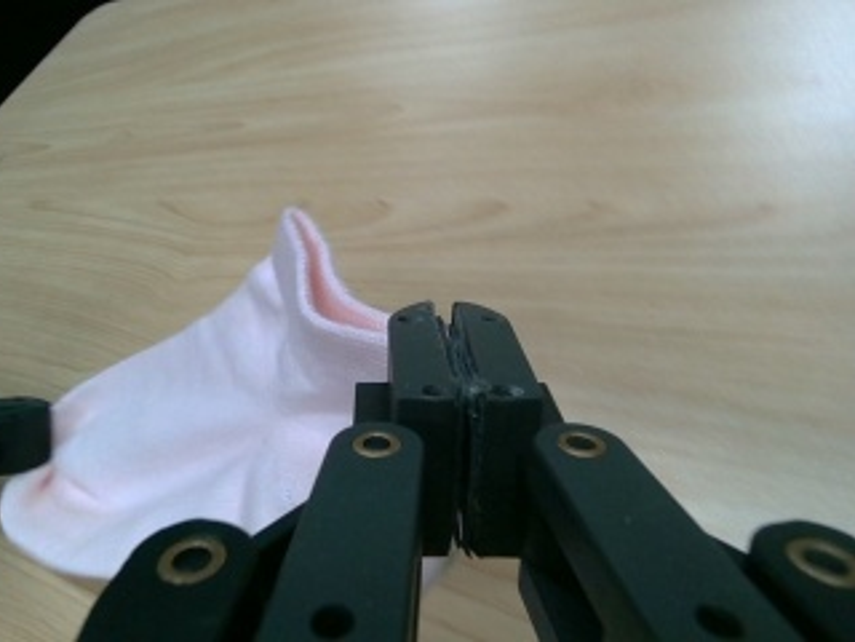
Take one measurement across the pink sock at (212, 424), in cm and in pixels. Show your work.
Actual span ≈ 13.8 cm
Opposite edges: (45, 563), (360, 302)
Apparent span = √((360 - 45)² + (563 - 302)²) = 409 px
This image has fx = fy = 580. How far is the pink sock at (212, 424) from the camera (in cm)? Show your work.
Distance = focal length × actual span / apparent span = 580 × 13.8 / 409 = 19.6 cm
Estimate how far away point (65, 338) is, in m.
0.269
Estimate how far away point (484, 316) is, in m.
0.111
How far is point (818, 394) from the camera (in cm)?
14.2
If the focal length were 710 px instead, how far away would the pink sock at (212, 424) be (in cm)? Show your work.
Distance = focal length × actual span / apparent span = 710 × 13.8 / 409 = 24.0 cm
